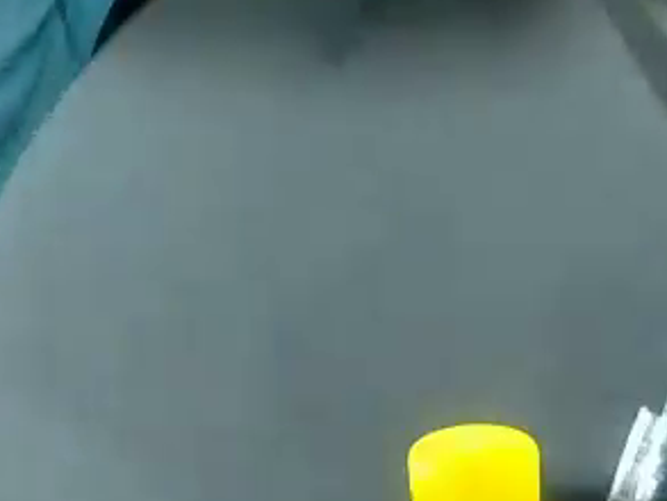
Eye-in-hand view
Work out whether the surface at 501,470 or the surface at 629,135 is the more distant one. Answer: surface at 629,135
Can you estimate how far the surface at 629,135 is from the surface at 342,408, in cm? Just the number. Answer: 14.8
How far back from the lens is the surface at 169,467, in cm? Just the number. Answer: 13.9
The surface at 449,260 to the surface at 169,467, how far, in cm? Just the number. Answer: 11.4
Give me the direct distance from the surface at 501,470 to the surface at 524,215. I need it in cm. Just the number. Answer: 9.2
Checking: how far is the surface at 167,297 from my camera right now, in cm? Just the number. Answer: 15.3
